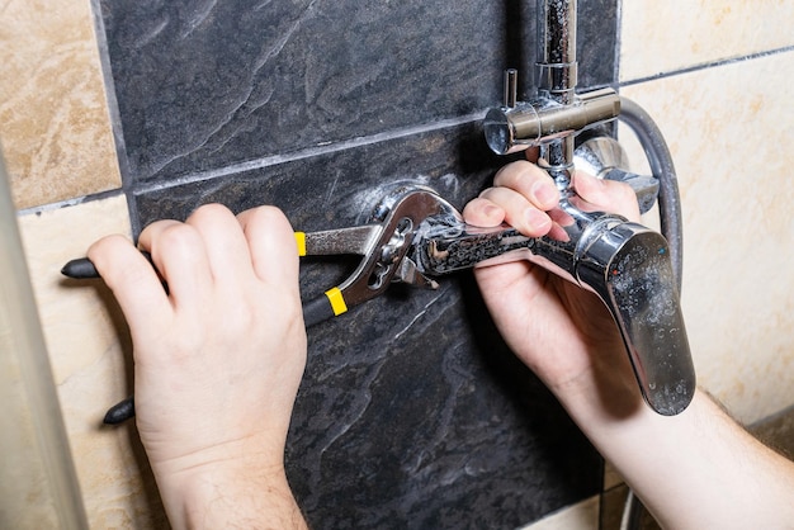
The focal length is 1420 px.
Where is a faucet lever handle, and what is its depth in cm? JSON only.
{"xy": [643, 311], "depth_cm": 68.8}
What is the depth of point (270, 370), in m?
0.66
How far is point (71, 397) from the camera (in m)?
0.69
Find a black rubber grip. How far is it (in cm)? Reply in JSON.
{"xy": [310, 321], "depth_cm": 69.3}
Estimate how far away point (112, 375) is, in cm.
69.5
